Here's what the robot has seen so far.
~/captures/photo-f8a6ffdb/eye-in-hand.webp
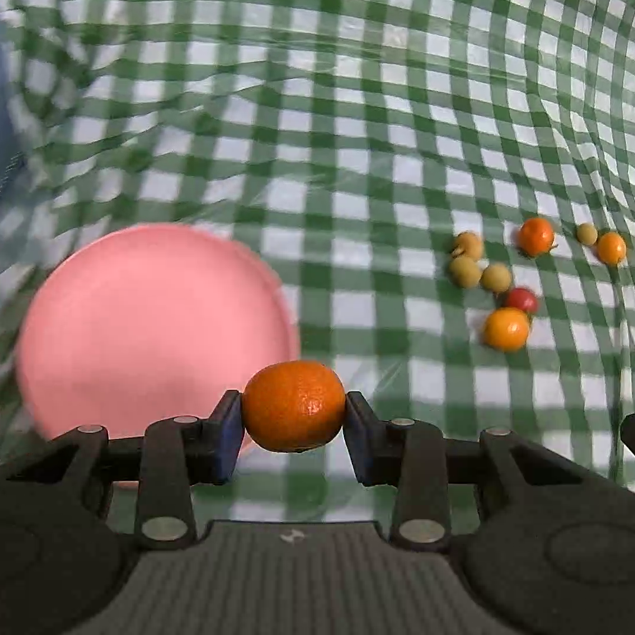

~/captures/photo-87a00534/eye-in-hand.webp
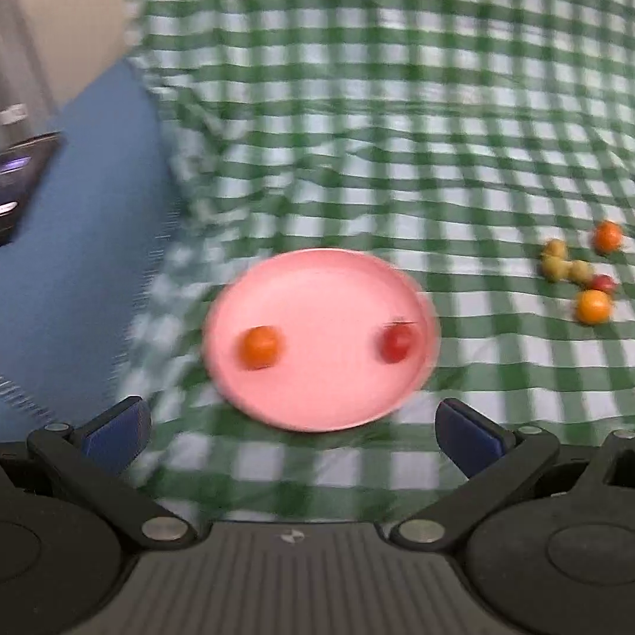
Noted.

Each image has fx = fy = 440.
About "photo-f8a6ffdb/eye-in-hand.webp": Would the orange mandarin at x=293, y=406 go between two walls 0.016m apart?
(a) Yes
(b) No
(b)
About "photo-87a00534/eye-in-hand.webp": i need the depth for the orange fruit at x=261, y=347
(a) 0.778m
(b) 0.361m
(b)
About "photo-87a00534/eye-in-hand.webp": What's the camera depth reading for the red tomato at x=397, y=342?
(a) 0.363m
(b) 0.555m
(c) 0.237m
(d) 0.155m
(a)
